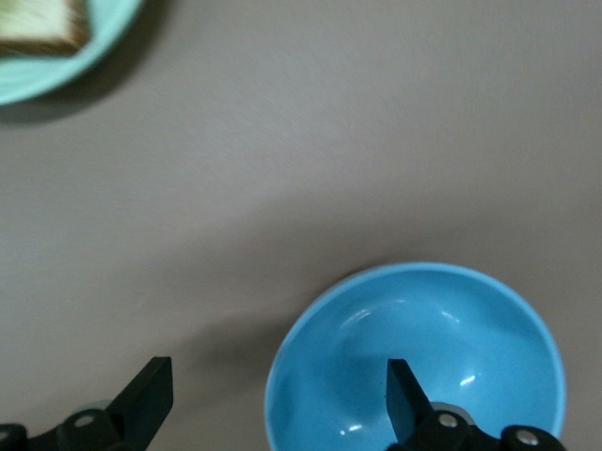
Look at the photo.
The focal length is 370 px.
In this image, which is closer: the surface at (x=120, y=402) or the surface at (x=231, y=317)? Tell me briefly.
The surface at (x=120, y=402) sits closer.
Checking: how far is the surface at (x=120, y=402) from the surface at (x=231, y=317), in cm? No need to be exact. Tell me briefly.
The distance is about 9 cm.
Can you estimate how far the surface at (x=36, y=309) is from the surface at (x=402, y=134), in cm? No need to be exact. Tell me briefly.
Approximately 23 cm.
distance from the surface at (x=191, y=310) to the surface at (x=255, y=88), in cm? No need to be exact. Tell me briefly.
Close to 13 cm.
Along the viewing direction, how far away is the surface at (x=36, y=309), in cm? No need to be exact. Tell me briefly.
The camera is 21 cm from the surface at (x=36, y=309).
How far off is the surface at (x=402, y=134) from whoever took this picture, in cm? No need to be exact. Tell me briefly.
Roughly 20 cm.
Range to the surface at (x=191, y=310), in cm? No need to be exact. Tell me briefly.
It's roughly 21 cm from the lens.
